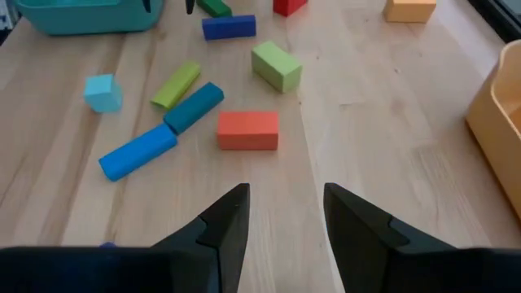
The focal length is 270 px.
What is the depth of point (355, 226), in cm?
7.6
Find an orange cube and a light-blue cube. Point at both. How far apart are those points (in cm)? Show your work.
Orange cube: at (247, 129), depth ≈ 26.0 cm
Light-blue cube: at (102, 93), depth ≈ 29.1 cm
Gap in the image plane ≈ 16.8 cm
Depth gap = 29.1 − 26.0 = 3.1 cm
Total distance = √(gap in the image plane² + depth gap²) = √(16.8² + 3.1²) = 17.1 cm
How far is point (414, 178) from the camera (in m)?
0.26
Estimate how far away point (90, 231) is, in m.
0.24
